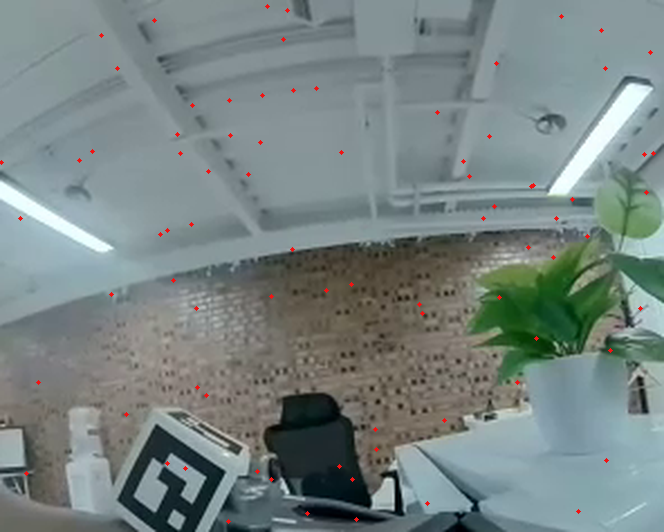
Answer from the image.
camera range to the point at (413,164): 2.95 meters
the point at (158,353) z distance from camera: 3.29 meters
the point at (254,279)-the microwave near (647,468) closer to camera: the microwave near (647,468)
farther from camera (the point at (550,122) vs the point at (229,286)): the point at (229,286)
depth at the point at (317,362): 2.93 meters
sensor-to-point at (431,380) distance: 2.65 meters
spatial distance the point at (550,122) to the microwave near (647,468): 2.32 meters
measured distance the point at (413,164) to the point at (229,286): 1.98 meters
